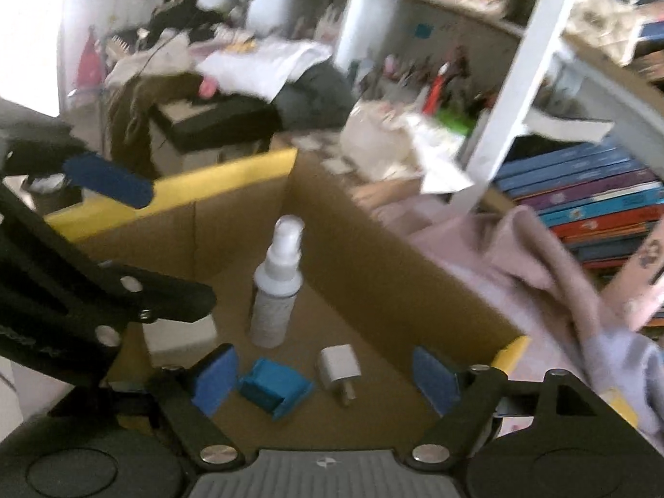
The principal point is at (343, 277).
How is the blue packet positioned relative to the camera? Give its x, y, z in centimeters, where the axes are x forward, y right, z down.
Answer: (24.2, -3.4, 8.6)
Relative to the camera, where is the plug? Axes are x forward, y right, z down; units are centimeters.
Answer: (26.1, 1.1, 7.8)
